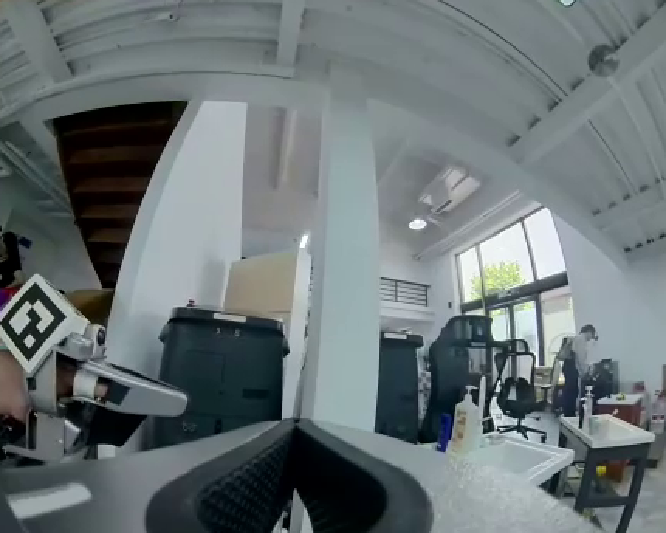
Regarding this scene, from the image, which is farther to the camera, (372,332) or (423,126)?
(423,126)

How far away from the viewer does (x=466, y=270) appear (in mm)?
6337

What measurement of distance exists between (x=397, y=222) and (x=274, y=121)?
13.986ft

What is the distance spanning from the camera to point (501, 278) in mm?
5291

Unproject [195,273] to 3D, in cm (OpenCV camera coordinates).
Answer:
(-100.2, 2.6, 155.0)

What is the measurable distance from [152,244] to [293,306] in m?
1.26

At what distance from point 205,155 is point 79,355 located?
1.71 metres

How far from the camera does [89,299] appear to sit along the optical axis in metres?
0.61

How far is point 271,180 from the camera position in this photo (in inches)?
225.08

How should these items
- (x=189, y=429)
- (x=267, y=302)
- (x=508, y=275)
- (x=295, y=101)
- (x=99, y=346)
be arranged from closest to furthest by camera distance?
(x=99, y=346)
(x=189, y=429)
(x=295, y=101)
(x=267, y=302)
(x=508, y=275)

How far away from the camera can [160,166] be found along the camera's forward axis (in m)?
0.98

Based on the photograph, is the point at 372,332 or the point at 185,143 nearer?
the point at 372,332

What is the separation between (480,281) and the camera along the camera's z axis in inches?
229.25

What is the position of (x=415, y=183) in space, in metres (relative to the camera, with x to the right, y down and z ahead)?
(2.014, -2.022, 5.655)

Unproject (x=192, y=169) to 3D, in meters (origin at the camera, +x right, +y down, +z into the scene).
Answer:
(-0.831, -0.626, 1.266)

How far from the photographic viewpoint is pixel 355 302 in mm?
766

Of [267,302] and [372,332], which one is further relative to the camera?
[267,302]

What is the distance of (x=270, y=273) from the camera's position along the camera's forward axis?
2216 millimetres

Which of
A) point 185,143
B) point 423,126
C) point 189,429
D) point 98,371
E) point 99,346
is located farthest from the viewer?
point 423,126

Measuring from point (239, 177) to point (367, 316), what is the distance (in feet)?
9.02

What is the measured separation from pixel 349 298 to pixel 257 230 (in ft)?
21.09

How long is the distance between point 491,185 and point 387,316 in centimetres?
409.3

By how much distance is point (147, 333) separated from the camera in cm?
86.7
